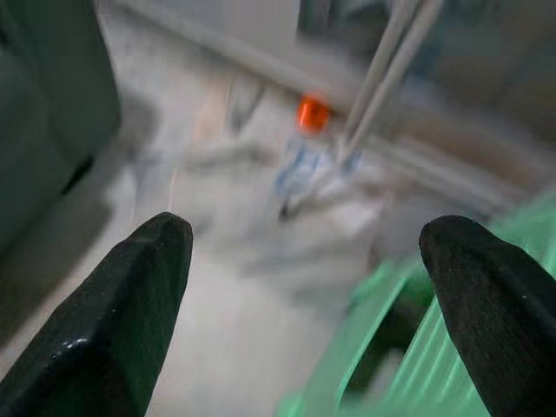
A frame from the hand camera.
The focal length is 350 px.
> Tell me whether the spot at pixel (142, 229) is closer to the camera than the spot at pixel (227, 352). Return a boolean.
True
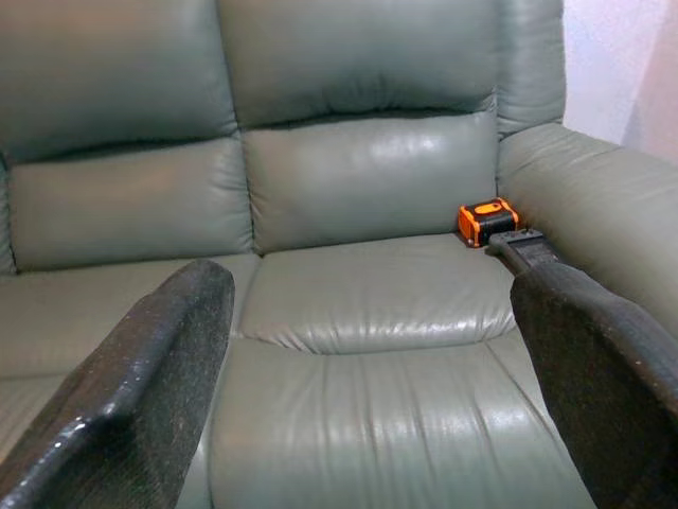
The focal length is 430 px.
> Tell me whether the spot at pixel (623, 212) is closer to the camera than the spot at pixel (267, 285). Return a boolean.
True
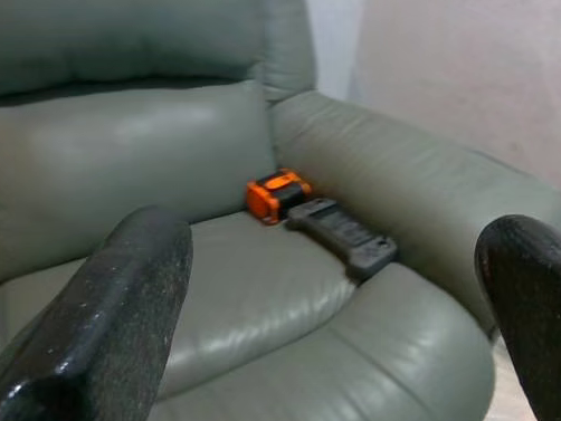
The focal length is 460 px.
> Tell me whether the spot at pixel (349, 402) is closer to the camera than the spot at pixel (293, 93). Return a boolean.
True
